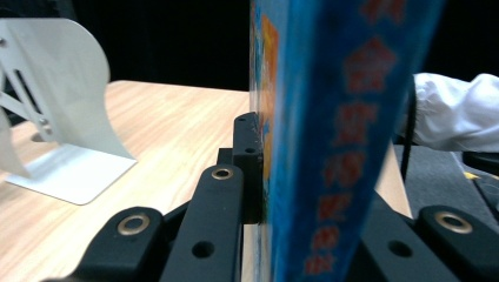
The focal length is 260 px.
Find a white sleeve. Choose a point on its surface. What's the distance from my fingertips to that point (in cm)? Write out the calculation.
Where the fingertips would meet: pixel (260, 130), depth ~ 10.8 cm
White sleeve: pixel (458, 102), depth ~ 33.1 cm
Forward = object depth - fingertip depth = 33.1 - 10.8 = 22.3 cm
Right of the fingertips ~ 26.8 cm
Down from the fingertips ~ -4.6 cm
Total distance = sqrt(forward**2 + right**2 + down**2) = sqrt(22.3**2 + 26.8**2 + (-4.6)**2) = 35.2 cm
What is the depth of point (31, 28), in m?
0.284
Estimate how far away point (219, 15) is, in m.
0.868
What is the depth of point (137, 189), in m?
0.293
